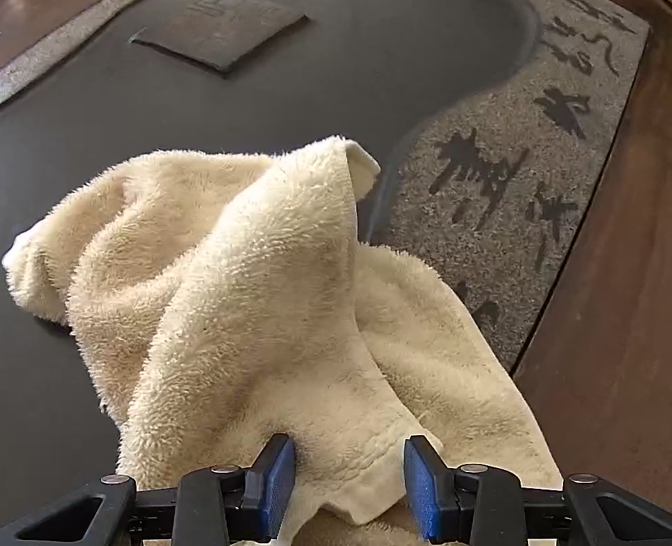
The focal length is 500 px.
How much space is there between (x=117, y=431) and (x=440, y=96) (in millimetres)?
253

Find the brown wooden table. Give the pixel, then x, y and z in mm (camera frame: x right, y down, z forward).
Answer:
(662, 287), at (175, 4, 230)

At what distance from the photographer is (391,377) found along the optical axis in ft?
0.544

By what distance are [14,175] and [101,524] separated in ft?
0.820

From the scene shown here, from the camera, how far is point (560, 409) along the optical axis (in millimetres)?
193

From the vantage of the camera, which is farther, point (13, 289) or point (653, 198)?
point (653, 198)

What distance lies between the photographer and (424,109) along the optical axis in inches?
11.12

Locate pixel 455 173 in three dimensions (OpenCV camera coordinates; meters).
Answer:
(0.062, -0.053, 0.254)

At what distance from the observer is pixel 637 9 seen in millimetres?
424

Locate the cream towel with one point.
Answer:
(245,300)

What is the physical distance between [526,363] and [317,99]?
186 mm

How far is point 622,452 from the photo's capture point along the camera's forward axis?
183mm

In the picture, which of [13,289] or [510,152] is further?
[510,152]

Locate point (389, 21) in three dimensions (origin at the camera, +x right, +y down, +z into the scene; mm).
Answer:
(37, -186, 335)

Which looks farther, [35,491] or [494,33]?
[494,33]

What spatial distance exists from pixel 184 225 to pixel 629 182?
0.253 m

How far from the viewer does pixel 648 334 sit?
215 millimetres

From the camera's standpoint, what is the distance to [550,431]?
18.8 cm

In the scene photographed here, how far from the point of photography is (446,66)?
308 millimetres
